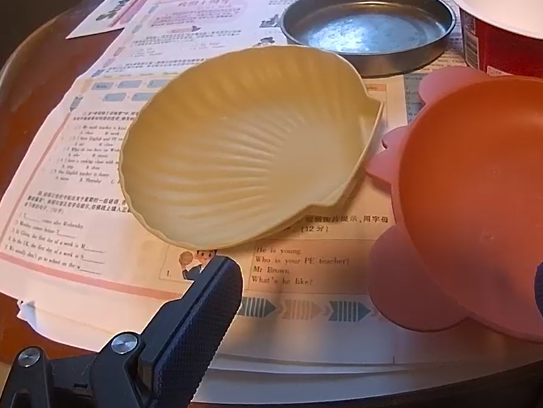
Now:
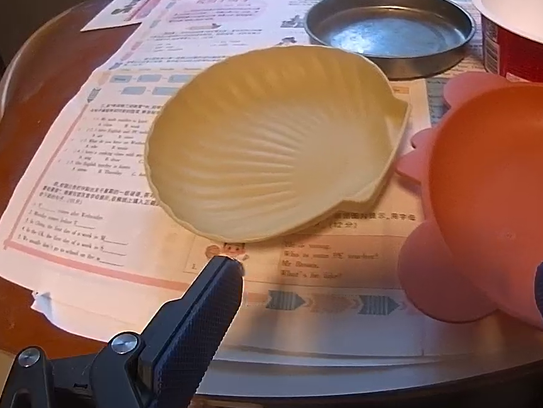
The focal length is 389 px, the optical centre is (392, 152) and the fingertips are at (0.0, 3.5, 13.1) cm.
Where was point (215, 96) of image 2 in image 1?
[190, 101]
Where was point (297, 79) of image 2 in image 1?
[272, 80]
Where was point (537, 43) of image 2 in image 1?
[517, 35]
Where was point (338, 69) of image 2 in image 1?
[313, 69]
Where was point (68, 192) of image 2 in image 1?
[51, 201]
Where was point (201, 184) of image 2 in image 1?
[175, 190]
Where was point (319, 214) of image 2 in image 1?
[287, 218]
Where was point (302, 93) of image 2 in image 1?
[277, 94]
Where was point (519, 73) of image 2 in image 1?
[500, 67]
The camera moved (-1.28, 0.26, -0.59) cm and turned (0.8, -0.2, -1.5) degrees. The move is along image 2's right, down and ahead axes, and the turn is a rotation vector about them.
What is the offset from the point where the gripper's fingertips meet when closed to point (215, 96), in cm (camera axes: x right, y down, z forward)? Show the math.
In image 1: (190, 101)
Lens distortion: too large to triangulate
Estimated depth ≈ 22.9 cm
Right of the camera ≈ -11.3 cm
Down from the camera ≈ -3.6 cm
Offset = (right, down, depth) - fingertips = (-11.3, -3.6, 22.9) - (0.0, 3.5, 13.1) = (-11.3, -7.1, 9.8) cm
Would the fingertips close on that exact spot? no
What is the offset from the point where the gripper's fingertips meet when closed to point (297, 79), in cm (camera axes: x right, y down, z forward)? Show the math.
In image 1: (272, 80)
Lens distortion: too large to triangulate
Estimated depth ≈ 24.0 cm
Right of the camera ≈ -6.0 cm
Down from the camera ≈ -4.7 cm
Offset = (right, down, depth) - fingertips = (-6.0, -4.7, 24.0) - (0.0, 3.5, 13.1) = (-6.0, -8.2, 10.9) cm
Would the fingertips close on that exact spot? no
